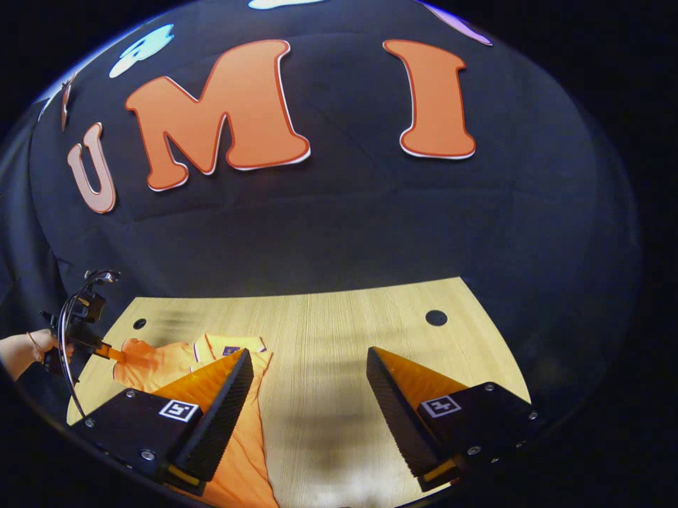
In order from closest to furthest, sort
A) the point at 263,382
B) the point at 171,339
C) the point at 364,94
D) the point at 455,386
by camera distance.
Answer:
the point at 455,386
the point at 364,94
the point at 263,382
the point at 171,339

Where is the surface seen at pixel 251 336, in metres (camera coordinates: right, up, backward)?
(-0.197, -0.221, -0.467)

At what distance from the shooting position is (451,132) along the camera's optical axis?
325mm

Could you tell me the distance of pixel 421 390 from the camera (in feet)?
0.28

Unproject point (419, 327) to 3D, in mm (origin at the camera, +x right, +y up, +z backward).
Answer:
(187, -183, -463)

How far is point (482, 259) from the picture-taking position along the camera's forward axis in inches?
20.87

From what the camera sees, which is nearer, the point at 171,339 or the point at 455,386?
the point at 455,386

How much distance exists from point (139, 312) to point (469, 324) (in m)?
0.99

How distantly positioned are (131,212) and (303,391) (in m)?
0.63

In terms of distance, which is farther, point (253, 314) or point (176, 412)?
point (253, 314)

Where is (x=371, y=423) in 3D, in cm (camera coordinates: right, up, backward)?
(6.9, -30.9, -26.7)

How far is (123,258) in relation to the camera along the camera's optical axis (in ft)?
1.61

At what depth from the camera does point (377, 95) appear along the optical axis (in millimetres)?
288

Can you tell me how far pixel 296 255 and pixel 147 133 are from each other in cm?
47.4

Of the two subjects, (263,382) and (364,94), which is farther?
(263,382)

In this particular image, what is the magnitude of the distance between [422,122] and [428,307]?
0.46m

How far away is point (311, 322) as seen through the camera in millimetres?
509

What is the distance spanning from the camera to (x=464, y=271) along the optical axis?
561 mm

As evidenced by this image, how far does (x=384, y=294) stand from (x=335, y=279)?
137 millimetres

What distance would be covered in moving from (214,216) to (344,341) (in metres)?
0.41

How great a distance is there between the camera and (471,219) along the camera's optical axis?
1.474ft

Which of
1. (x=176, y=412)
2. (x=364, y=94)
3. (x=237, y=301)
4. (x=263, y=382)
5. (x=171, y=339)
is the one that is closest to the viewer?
(x=176, y=412)

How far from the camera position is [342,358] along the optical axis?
1.323 feet
